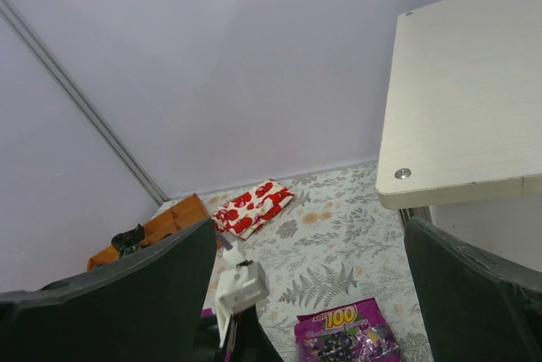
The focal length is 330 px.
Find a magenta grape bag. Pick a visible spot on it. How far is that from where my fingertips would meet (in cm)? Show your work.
Where the fingertips would meet: at (309, 223), depth ≈ 14.9 cm
Magenta grape bag: at (342, 334), depth ≈ 46.5 cm
Forward = object depth − fingertip depth = 46.5 − 14.9 = 31.6 cm
Right of the fingertips ≈ 4.5 cm
Down from the fingertips ≈ 19.7 cm
Straight-line distance = √(forward² + right² + down²) = √(31.6² + 4.5² + 19.7²) = 37.5 cm
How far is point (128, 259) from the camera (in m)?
0.095
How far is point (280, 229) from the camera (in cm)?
80.0
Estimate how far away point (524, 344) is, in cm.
6.4
